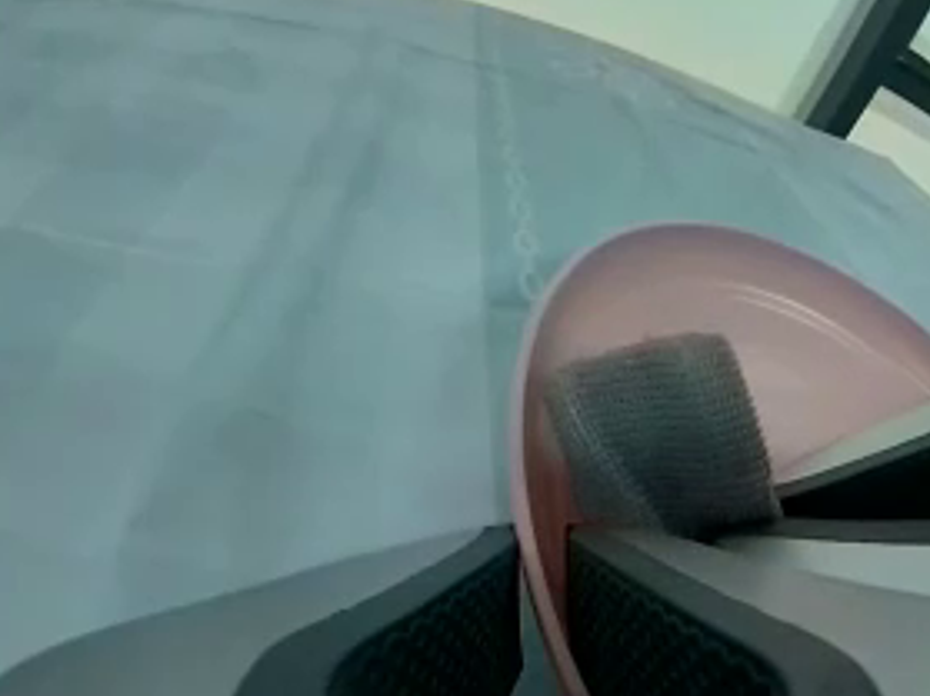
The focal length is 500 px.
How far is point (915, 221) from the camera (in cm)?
51.5
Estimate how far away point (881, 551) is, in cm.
7.7
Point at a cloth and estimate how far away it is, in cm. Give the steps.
Location: (661, 431)
Opposite edges: (567, 466), (758, 419)
Span in the image = √((758 − 567)² + (466 − 419)²) = 197 px
True span ≈ 4.9 cm
Distance from the camera = focal length × true span ÷ span in the image = 500 × 4.9 ÷ 197 = 12.4 cm
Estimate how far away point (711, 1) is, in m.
0.865
